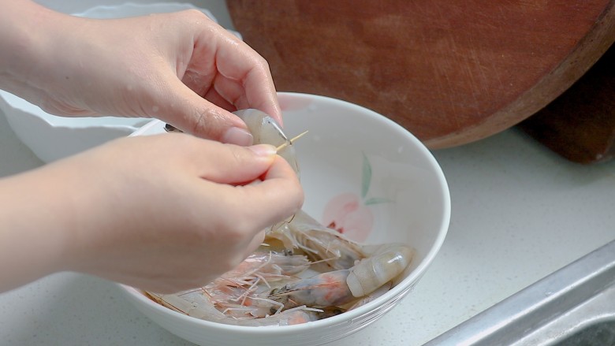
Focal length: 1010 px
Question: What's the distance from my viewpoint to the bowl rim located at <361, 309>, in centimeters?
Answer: 57.1

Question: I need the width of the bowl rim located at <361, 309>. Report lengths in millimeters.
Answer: 170

